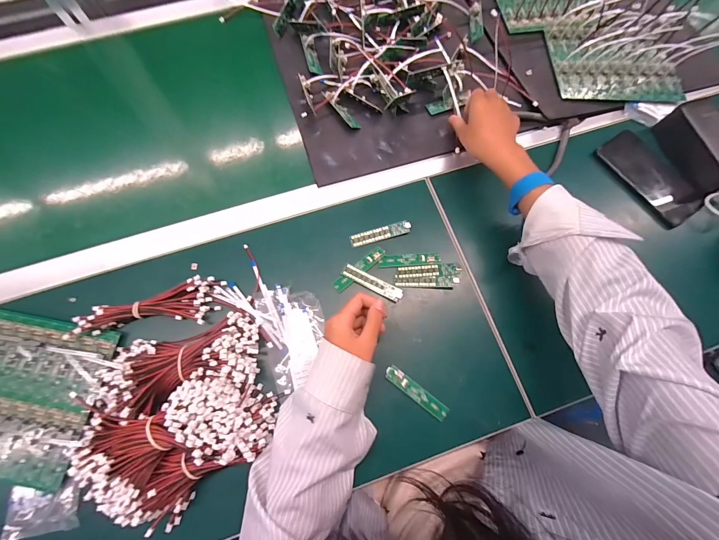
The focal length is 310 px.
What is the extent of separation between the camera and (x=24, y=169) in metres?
0.575

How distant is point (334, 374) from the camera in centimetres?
31.1

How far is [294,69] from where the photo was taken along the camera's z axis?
1.689 ft

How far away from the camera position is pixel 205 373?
1.124 ft

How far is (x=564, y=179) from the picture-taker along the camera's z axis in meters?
0.481

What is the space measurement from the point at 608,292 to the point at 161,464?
1.534 feet

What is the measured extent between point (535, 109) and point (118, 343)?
0.651m

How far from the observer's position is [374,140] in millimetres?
463

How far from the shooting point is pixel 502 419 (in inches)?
14.22

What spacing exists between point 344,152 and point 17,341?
0.473 meters

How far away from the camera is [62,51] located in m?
0.570

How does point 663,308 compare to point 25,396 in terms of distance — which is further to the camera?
point 25,396

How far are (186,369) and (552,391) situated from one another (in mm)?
422

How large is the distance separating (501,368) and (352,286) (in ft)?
0.686

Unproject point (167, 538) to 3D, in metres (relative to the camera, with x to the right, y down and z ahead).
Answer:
(-0.199, 0.277, 0.322)

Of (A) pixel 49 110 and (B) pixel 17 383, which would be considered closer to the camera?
(B) pixel 17 383

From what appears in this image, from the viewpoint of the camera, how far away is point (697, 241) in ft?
1.395

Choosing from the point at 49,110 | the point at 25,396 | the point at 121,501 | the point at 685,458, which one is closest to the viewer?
the point at 685,458

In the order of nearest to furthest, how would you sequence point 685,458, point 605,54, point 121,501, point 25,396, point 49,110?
point 685,458 < point 121,501 < point 25,396 < point 605,54 < point 49,110

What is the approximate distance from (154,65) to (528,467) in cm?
103.3

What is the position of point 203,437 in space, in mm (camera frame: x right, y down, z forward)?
(-152, 163, 303)

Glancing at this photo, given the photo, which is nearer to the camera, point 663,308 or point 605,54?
point 663,308

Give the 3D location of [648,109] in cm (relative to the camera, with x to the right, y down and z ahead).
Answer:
(43.3, -24.1, 46.6)
